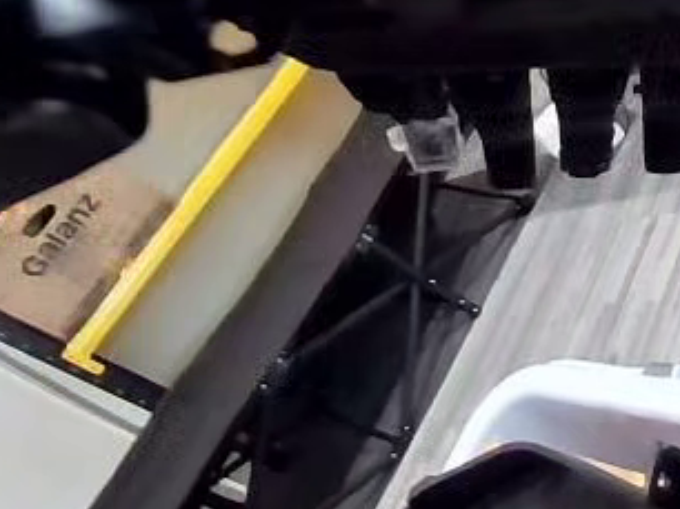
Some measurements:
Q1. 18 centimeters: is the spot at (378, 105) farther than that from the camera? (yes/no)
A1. No.

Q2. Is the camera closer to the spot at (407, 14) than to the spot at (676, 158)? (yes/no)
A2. Yes.

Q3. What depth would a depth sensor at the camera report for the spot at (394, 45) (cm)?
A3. About 7.3 centimeters.

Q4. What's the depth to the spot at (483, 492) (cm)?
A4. About 29.1 centimeters.

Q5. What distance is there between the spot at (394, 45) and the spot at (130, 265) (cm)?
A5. About 209.3 centimeters.

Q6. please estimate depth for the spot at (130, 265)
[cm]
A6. About 208.3 centimeters.

